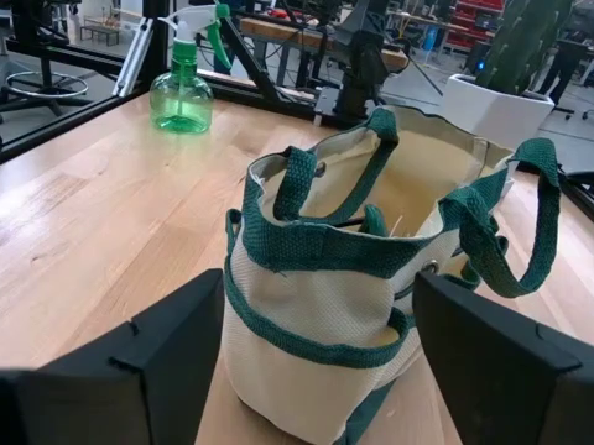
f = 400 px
Tell me if the surface at (515,375) is nearer to the camera than 100 millimeters.
Yes
The surface at (568,177) or the surface at (178,169): which one is farther away from the camera?
The surface at (568,177)
depth of the surface at (123,151)
Use mm. No need to be exact.
Roughly 470 millimeters
How far does the camera sit from the surface at (121,216)? Use mm. No need to be exact.
Roughly 357 millimeters
What depth would a depth sensor at the camera report for the surface at (434,135)? Use mm. No need to be exact.
Roughly 293 millimeters
I'd like the distance from the camera to the surface at (78,193). Use mm. No need to be exact.
Roughly 377 millimeters
Using depth, how far is the surface at (123,151) from the surface at (178,169)? Use mm. No need to be exact.
Roughly 76 millimeters
